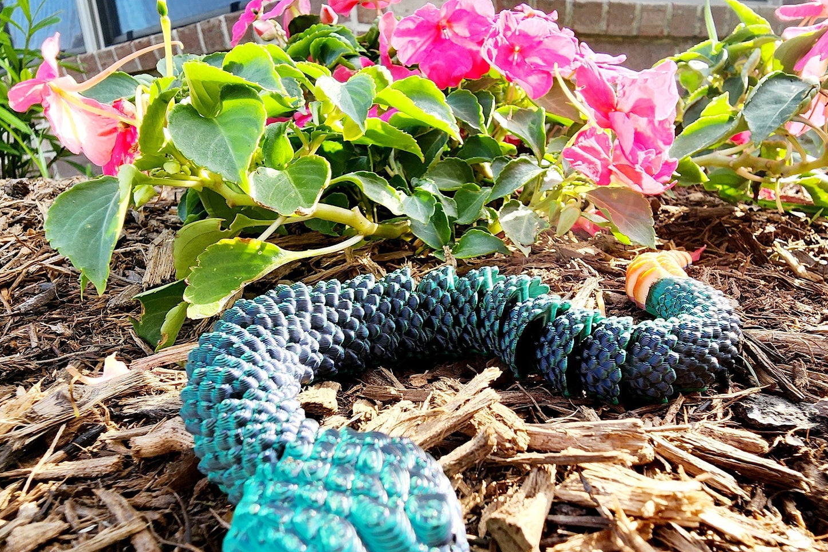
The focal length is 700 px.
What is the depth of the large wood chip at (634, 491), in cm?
18.8
